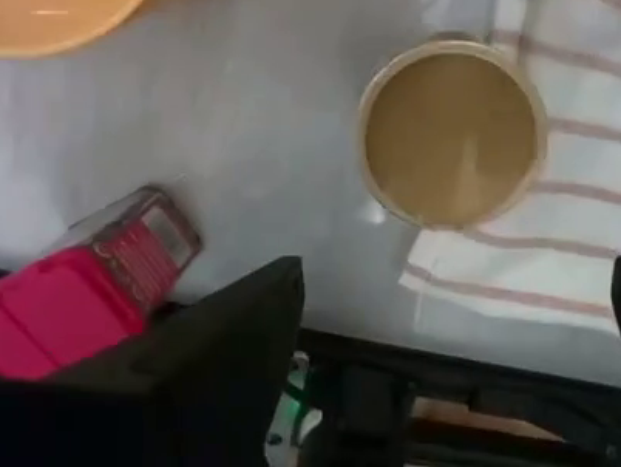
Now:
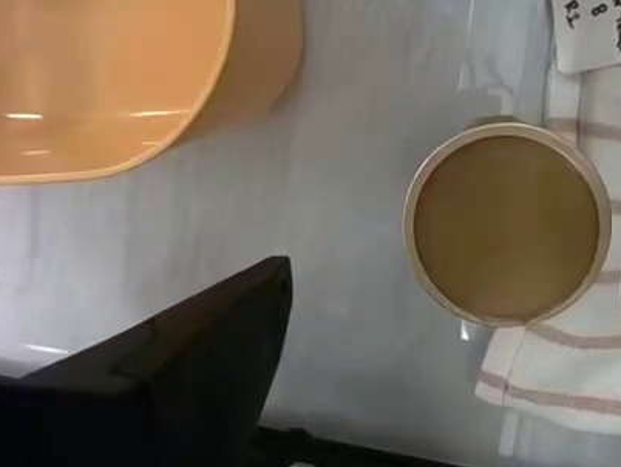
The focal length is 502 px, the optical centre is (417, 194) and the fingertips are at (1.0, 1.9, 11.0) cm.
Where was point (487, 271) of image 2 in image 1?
[431, 182]
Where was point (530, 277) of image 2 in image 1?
[469, 189]
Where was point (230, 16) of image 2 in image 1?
out of view
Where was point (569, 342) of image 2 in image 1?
[488, 241]
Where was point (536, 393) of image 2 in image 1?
[454, 283]
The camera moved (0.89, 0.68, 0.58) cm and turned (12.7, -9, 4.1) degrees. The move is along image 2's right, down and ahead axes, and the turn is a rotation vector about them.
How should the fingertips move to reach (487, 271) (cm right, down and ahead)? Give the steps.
In image 1: (431, 182)
Lens distortion: small
With the camera's turn undone = (431, 182) rotated by (-12.7, 9, -4.1) degrees = (515, 292)
Disparity in x = 515 - 487 = 28 px
Pixels from centre = 515 - 417 = 98 px
Depth = (focal length × move right - pixels from centre × move ahead) / disparity = (502 × 0.89 - 98 × 0.58) / 28 = (446.78 - 56.84) / 28 = 389.94 / 28 = 13.9 cm
Right of the camera = (x - centre x) × depth / focal length = (487 - 417) × 13.9 / 502 = 1.9 cm
Down from the camera = (y - centre y) × depth / focal length = (271 - 194) × 13.9 / 502 = 2.1 cm
Offset = (right, down, depth) - fingertips = (1.9, 2.1, 13.9) - (1.0, 1.9, 11.0) = (0.9, 0.2, 2.9) cm
Is that point where the fingertips would close? no
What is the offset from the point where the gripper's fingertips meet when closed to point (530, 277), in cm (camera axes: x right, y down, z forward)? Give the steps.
In image 1: (469, 189)
Lens distortion: small
With the camera's turn undone = (469, 189) rotated by (-12.7, 9, -4.1) degrees = (557, 297)
Disparity in x = 557 - 530 = 27 px
Pixels from centre = 557 - 417 = 140 px
Depth = (focal length × move right - pixels from centre × move ahead) / disparity = (502 × 0.89 - 140 × 0.58) / 27 = (446.78 - 81.2) / 27 = 365.58 / 27 = 13.5 cm
Right of the camera = (x - centre x) × depth / focal length = (530 - 417) × 13.5 / 502 = 3.0 cm
Down from the camera = (y - centre y) × depth / focal length = (277 - 194) × 13.5 / 502 = 2.2 cm
Offset = (right, down, depth) - fingertips = (3.0, 2.2, 13.5) - (1.0, 1.9, 11.0) = (2.0, 0.3, 2.5) cm
Is that point where the fingertips would close? no
